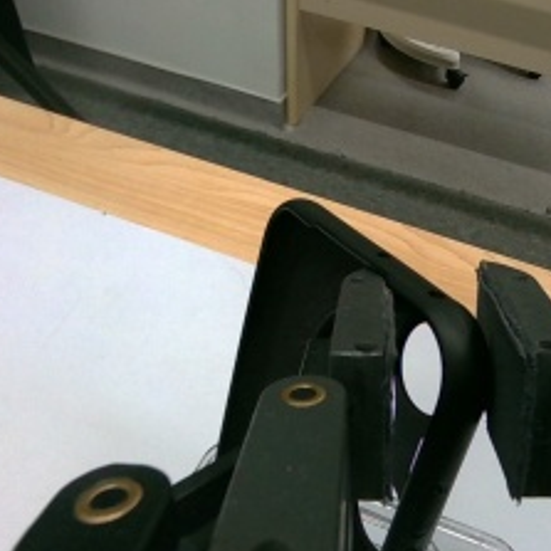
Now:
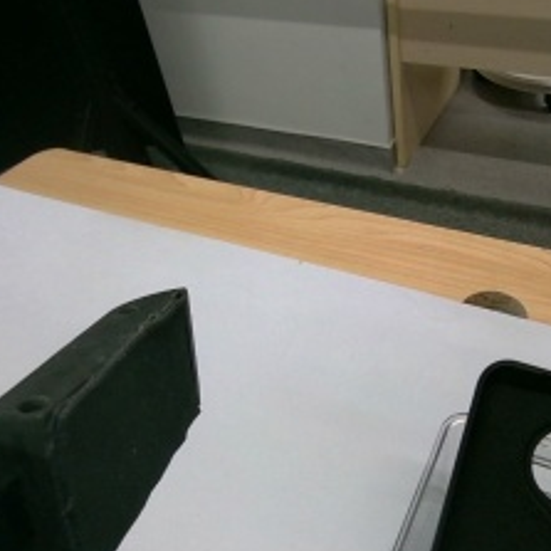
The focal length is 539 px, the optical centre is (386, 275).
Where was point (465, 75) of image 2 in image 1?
[370, 37]
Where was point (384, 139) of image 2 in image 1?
[274, 92]
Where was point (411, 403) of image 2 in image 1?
[211, 404]
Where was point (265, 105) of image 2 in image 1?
[142, 34]
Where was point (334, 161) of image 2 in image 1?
[218, 110]
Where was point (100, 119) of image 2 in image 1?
out of view
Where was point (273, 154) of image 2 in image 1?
[148, 92]
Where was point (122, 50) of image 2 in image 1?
out of view
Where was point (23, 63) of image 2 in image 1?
out of view
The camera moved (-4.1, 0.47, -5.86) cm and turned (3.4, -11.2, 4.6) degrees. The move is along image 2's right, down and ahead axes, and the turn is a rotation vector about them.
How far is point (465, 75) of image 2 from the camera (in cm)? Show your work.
Same point in image 1: (370, 37)
Lens distortion: small
With the camera's turn undone = (370, 37) rotated by (-3.4, 11.2, -4.6) degrees = (458, 70)
Shift in x = 458 - 465 = -7 px, too small to triangulate
Estimated depth ≈ 203.6 cm
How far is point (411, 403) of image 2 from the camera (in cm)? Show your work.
Same point in image 1: (211, 404)
Lens distortion: small
With the camera's turn undone = (211, 404) rotated by (-3.4, 11.2, -4.6) degrees = (332, 442)
Shift in x = 332 - 411 = -79 px
Pixels from centre = 332 - 386 = -54 px
Depth = (focal length * move right - pixels from centre * move ahead) / shift = (539 * (-4.1) - (-54) * (-5.86)) / (-79) = (-2209.9 - 316.44) / (-79) = -2526.34 / (-79) = 32.0 cm
